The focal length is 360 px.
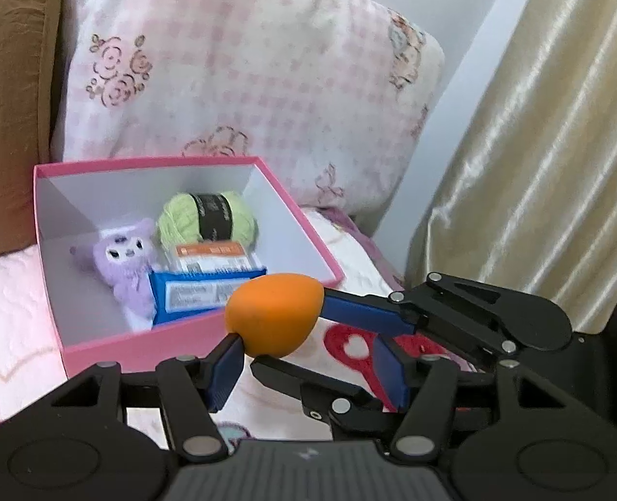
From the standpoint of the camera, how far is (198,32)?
316 mm

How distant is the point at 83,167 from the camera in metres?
0.316

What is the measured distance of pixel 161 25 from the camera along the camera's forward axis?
285mm

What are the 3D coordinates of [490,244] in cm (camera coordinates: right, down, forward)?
(42.9, -1.5, 78.1)

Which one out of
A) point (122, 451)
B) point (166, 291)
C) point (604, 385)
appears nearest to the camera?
point (122, 451)

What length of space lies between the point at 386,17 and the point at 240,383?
20.88 inches

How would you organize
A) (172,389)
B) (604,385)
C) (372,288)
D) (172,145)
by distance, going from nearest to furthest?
(172,389)
(604,385)
(172,145)
(372,288)

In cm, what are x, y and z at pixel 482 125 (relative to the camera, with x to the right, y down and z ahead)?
(36.6, -26.4, 67.1)

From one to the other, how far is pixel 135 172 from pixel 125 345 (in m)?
0.213

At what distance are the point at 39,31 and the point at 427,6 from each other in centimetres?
77.3

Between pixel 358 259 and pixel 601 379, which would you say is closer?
pixel 601 379

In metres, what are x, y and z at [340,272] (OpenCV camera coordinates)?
(0.034, 0.023, 0.384)

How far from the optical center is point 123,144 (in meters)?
0.349

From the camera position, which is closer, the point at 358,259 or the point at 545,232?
the point at 358,259

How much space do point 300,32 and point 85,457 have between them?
459mm

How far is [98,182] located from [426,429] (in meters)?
0.392

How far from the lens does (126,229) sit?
41.8 centimetres

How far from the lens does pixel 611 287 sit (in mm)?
570

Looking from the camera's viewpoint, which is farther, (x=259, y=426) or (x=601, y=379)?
(x=259, y=426)

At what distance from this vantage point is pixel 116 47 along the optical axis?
277 millimetres

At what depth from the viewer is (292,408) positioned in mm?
365

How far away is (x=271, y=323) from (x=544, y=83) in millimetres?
763

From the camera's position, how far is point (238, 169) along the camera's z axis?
1.504 feet
